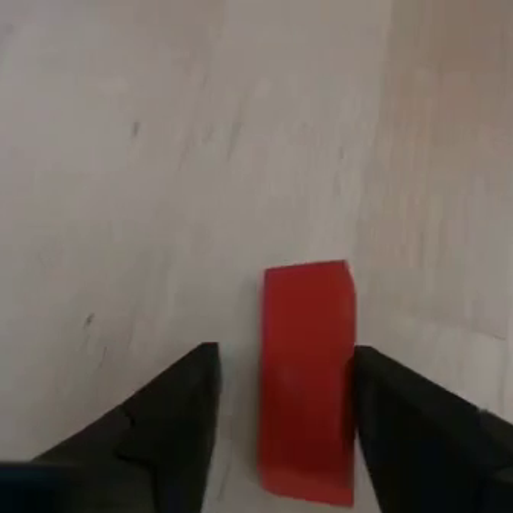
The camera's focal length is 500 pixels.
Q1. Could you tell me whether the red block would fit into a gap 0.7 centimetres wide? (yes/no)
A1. No.

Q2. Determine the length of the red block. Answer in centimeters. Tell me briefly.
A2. Roughly 4.9 centimetres at its longest.

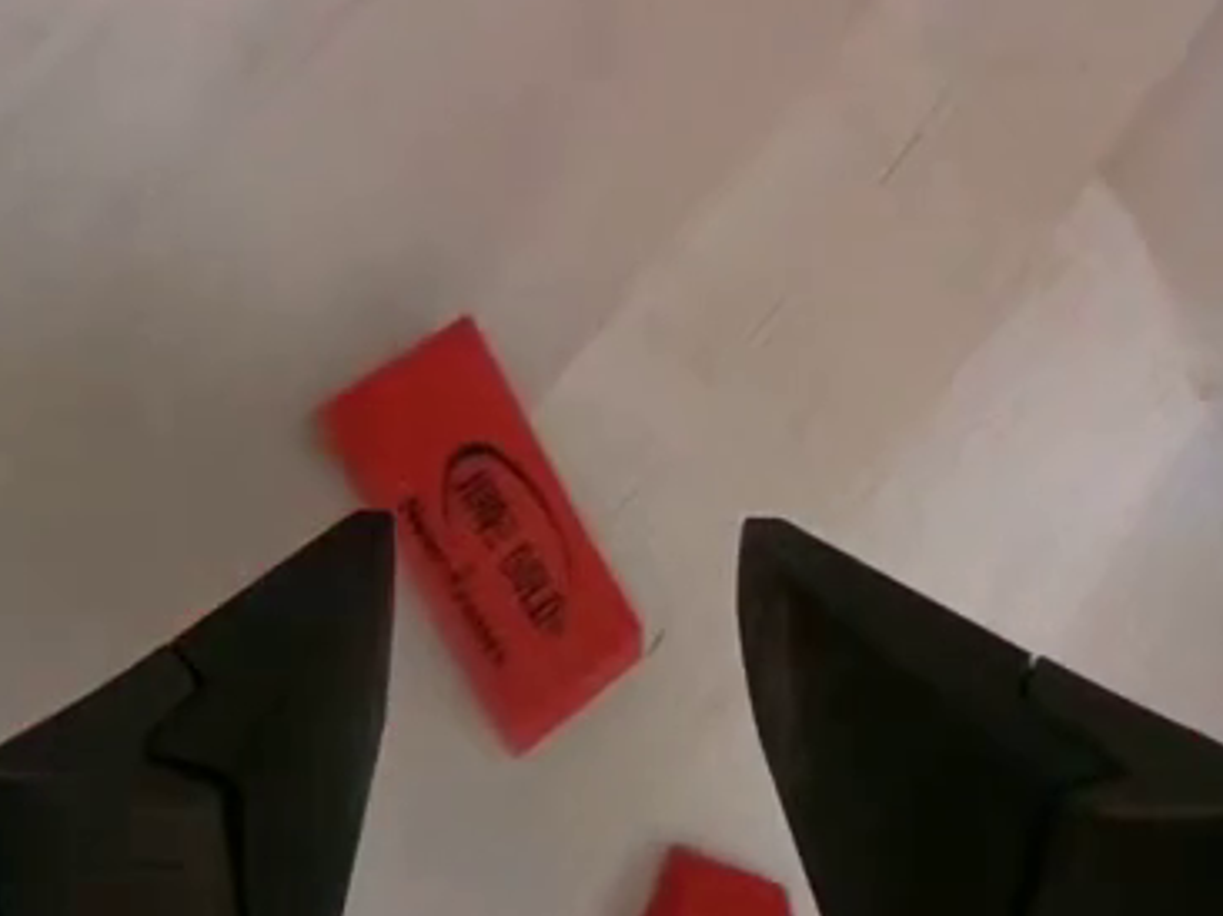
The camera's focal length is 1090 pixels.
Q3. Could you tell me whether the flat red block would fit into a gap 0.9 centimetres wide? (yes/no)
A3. No.

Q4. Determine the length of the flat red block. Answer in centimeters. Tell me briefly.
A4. Roughly 4.7 centimetres at its longest.

